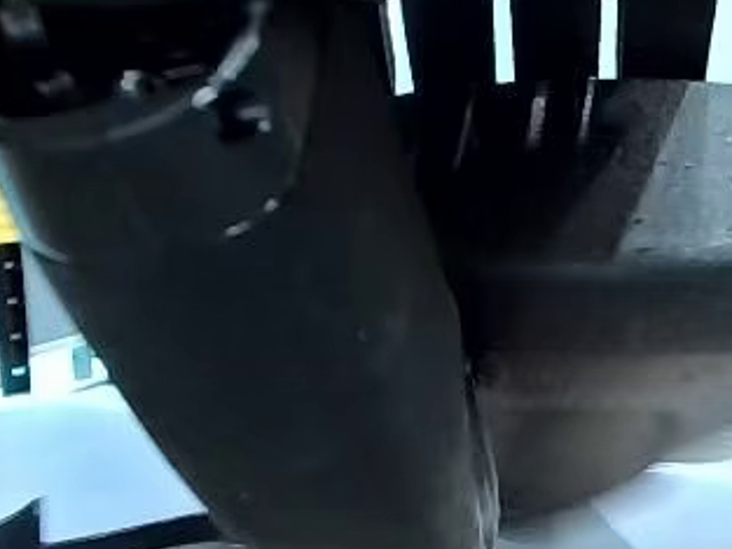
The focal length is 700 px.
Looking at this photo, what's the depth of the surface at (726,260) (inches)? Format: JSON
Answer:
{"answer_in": 2.9}
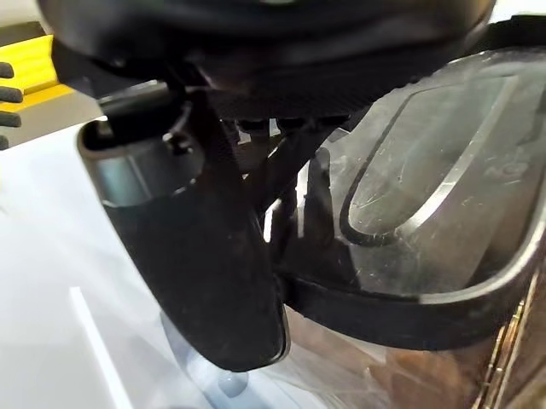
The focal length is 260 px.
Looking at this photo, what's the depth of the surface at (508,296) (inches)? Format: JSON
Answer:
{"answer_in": 3.2}
